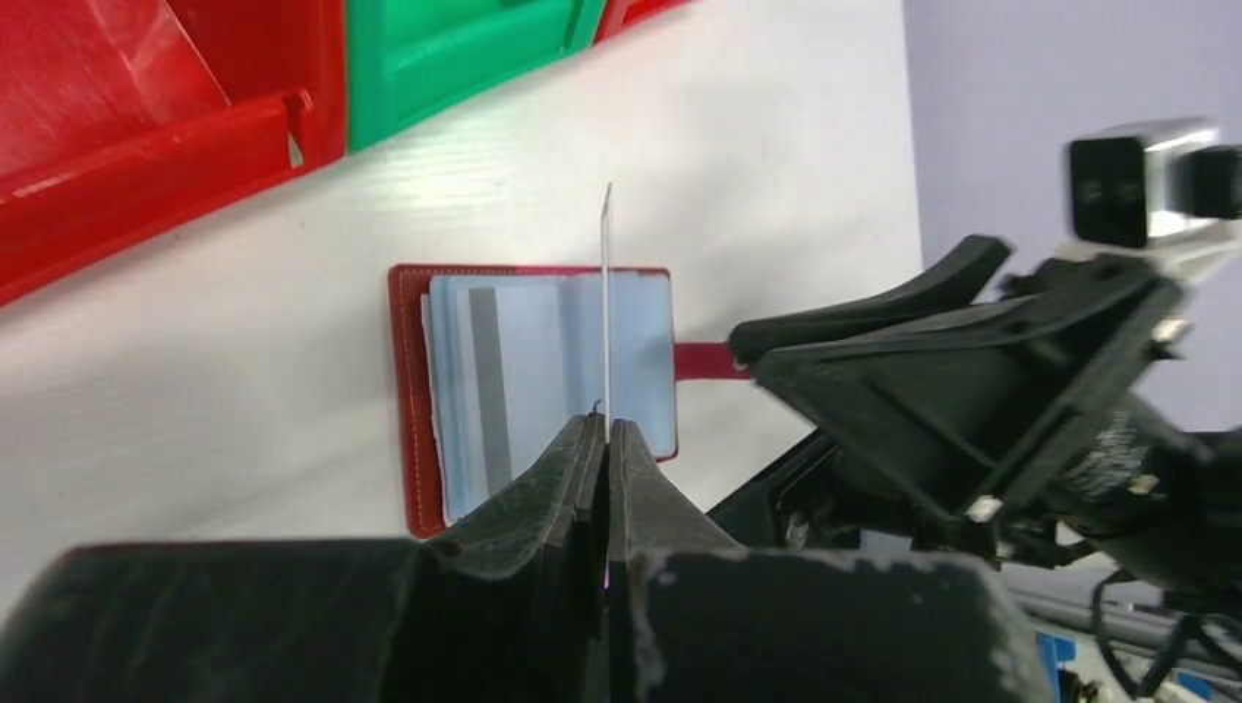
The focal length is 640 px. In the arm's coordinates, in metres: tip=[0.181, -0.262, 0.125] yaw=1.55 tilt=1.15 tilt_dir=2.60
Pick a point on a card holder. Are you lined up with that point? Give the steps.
Card holder: pixel (527, 366)
Spot straight below the gripper: (378, 409)
Offset right in the picture ≈ 0.063 m
Offset up in the picture ≈ 0.015 m
Picture right, in the arm's axes = (cos(yaw), sin(yaw)) = (cos(1.55), sin(1.55)) = (0.021, 1.000)
Picture up, in the arm's axes = (-sin(yaw), cos(yaw)) = (-1.000, 0.021)
Move = offset right × picture right + offset up × picture up = 0.063 × (0.021, 1.000) + 0.015 × (-1.000, 0.021) = (-0.014, 0.063) m
Target = tip + move = (0.181, -0.262) + (-0.014, 0.063) = (0.167, -0.199) m
Length of the move = √((-0.014)² + 0.063²) = 0.065 m
Lined up (within 0.02 m)? 0.065 ≥ 0.02, so no
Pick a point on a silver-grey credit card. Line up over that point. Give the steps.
Silver-grey credit card: pixel (607, 293)
Spot straight below the gripper: (378, 409)
Offset right in the picture ≈ 0.109 m
Offset up in the picture ≈ 0.051 m
Picture right, in the arm's axes = (cos(yaw), sin(yaw)) = (cos(1.55), sin(1.55)) = (0.021, 1.000)
Picture up, in the arm's axes = (-sin(yaw), cos(yaw)) = (-1.000, 0.021)
Move = offset right × picture right + offset up × picture up = 0.109 × (0.021, 1.000) + 0.051 × (-1.000, 0.021) = (-0.049, 0.110) m
Target = tip + move = (0.181, -0.262) + (-0.049, 0.110) = (0.132, -0.152) m
Length of the move = √((-0.049)² + 0.110²) = 0.120 m
Already lined up (within 0.02 m)? 0.120 ≥ 0.02, so no
